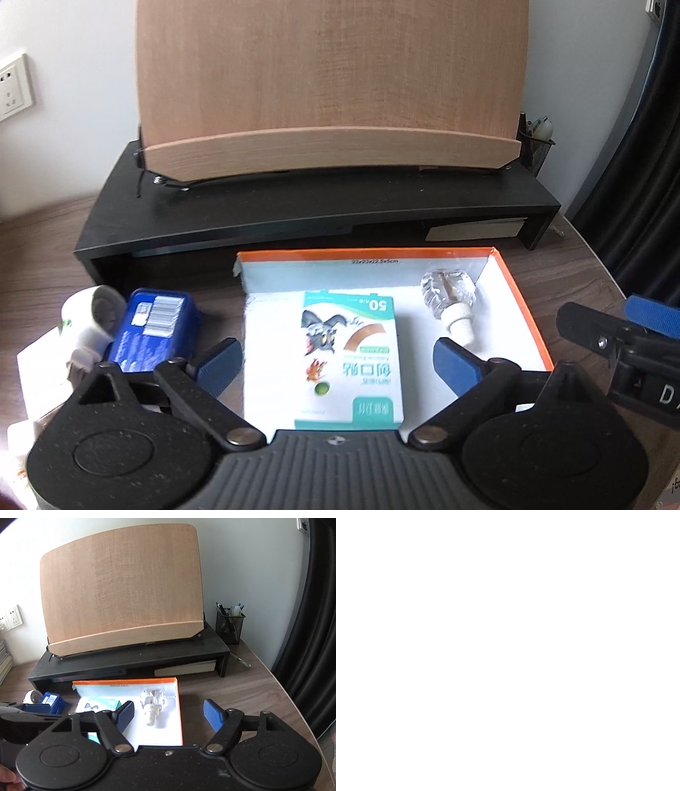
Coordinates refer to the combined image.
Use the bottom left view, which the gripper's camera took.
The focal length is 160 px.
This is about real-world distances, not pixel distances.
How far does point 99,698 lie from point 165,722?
0.139 m

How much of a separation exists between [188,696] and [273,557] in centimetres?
57.2

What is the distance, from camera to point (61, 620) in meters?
0.299

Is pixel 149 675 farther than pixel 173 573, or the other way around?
pixel 149 675

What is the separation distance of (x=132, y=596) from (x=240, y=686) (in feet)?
1.035

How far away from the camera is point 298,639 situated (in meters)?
0.503

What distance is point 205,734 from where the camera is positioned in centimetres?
25.5

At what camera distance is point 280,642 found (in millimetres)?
622

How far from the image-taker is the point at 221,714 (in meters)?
0.095

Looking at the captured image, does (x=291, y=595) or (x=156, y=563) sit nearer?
(x=156, y=563)

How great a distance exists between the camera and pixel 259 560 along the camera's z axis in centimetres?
37.9

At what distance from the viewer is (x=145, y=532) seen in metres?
0.247

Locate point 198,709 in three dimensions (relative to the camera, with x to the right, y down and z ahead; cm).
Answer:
(5.8, 8.9, 29.9)

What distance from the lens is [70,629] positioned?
0.312 meters

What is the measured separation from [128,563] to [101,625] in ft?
0.499

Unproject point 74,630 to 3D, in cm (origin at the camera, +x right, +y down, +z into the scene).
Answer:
(-22.4, -8.3, 31.5)

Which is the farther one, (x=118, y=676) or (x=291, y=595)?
(x=291, y=595)
